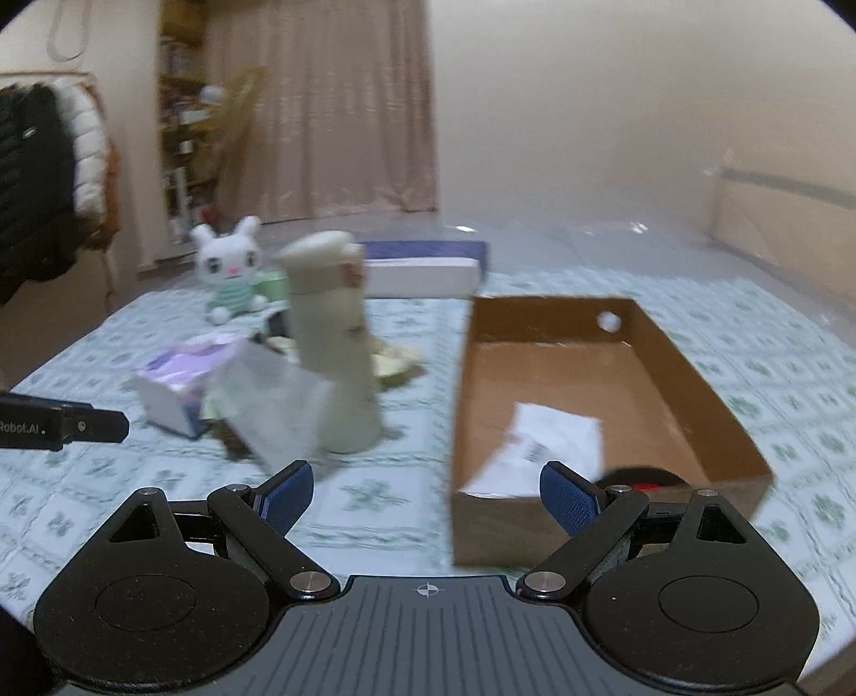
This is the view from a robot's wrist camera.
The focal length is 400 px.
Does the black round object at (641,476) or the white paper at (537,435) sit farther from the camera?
The white paper
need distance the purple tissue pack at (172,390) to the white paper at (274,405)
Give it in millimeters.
127mm
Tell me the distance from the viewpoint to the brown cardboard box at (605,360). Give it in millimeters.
457mm
